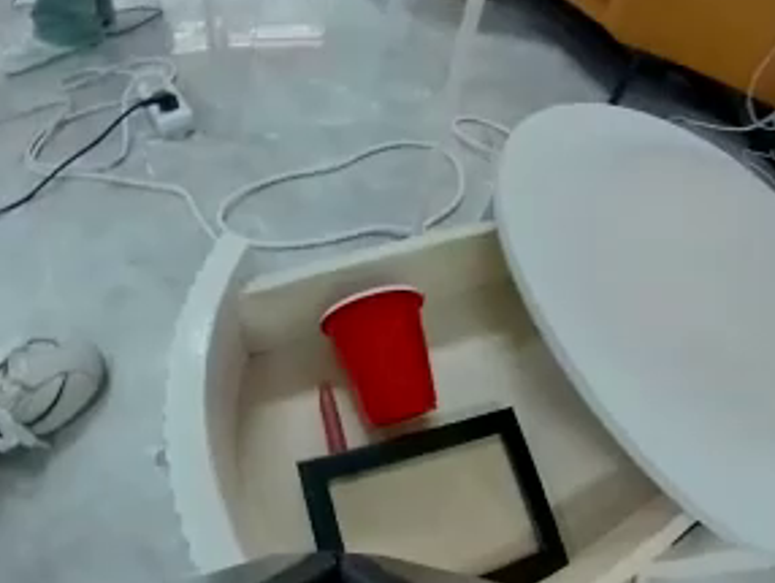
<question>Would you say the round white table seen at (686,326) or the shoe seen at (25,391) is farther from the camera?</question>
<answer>the shoe</answer>
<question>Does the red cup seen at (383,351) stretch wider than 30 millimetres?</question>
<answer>yes</answer>
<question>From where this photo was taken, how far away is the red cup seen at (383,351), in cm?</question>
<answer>about 26 centimetres</answer>
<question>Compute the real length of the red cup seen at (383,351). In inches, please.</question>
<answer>about 4 inches</answer>
